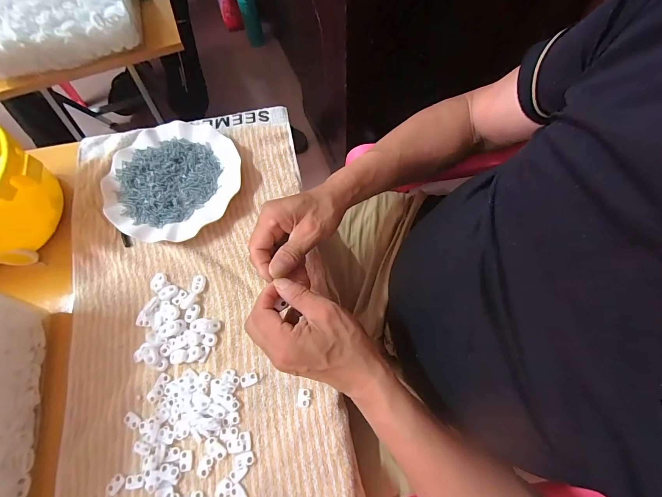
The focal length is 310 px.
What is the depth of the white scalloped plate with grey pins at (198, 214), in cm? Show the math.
Opposite edges: (100, 181), (240, 181)
Real span ≈ 19.4 cm
Span in the image = 240 - 100 = 140 px
Depth = focal length · real span / span in the image = 310 · 19.4 / 140 = 43.0 cm
